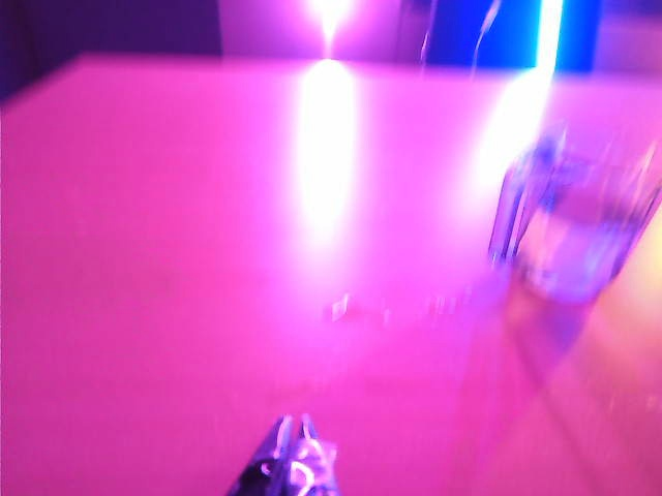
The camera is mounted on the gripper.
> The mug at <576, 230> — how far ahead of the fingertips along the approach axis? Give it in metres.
0.198 m
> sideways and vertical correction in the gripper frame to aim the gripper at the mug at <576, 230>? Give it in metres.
right: 0.154 m, down: 0.053 m
